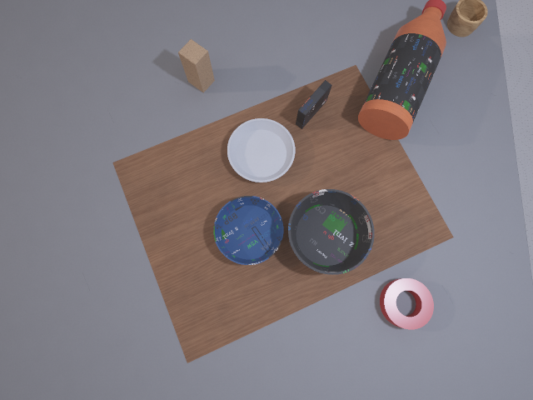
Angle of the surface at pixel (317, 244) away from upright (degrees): 90
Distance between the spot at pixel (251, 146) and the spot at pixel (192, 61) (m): 0.134
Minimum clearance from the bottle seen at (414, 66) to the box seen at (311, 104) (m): 0.049
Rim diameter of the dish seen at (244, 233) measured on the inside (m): 0.086
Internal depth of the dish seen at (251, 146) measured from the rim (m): 0.013
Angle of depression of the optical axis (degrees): 76
